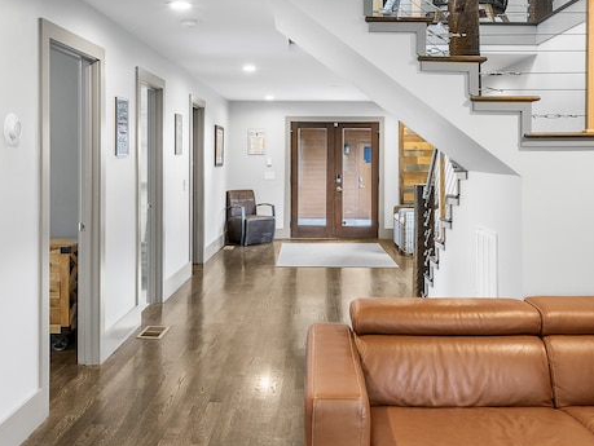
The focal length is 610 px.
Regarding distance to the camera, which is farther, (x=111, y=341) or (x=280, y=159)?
(x=280, y=159)

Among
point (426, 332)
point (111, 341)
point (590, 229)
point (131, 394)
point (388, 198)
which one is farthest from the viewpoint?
point (388, 198)

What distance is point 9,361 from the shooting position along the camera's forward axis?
303 centimetres

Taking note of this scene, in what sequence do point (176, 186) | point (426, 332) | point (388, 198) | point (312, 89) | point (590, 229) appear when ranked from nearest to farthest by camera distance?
point (426, 332) → point (590, 229) → point (176, 186) → point (312, 89) → point (388, 198)

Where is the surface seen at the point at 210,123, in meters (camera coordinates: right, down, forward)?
(-1.21, -1.40, 8.54)

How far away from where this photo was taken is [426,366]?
252 cm

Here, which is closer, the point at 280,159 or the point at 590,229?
the point at 590,229

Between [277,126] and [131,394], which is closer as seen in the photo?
[131,394]

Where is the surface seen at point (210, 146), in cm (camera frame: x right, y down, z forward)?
(-122, -108, 859)

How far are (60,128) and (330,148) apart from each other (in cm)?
635

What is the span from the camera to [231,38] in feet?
16.2

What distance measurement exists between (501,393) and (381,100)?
6.57 ft

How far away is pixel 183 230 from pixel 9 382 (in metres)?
3.90

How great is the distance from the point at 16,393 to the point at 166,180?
316 centimetres

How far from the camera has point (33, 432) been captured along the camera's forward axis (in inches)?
127

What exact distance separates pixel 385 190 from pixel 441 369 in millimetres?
8118

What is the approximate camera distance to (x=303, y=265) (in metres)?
7.99

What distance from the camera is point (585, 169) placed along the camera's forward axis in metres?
3.08

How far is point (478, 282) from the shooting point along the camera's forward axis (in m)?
3.84

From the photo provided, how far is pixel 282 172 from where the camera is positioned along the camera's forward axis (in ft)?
35.2

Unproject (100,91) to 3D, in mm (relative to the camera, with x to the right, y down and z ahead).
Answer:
(-1317, -887, 4105)

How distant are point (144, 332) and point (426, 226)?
2.67 meters

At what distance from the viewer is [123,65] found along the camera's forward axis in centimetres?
466
